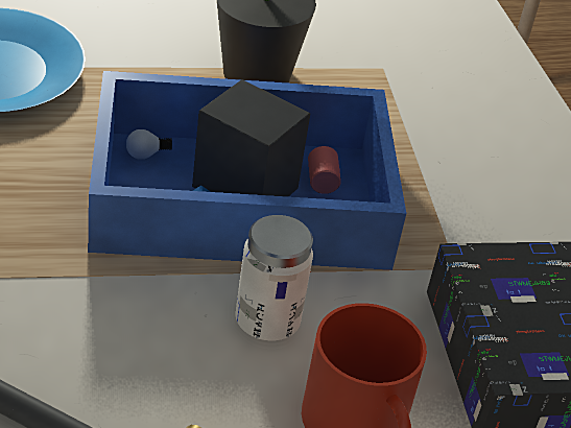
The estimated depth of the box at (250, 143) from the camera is 1.2 meters.
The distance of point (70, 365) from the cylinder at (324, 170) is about 0.3 meters.
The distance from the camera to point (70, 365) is 1.1 meters.
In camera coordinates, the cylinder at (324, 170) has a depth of 1.2 meters.
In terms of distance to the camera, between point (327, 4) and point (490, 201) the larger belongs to point (327, 4).
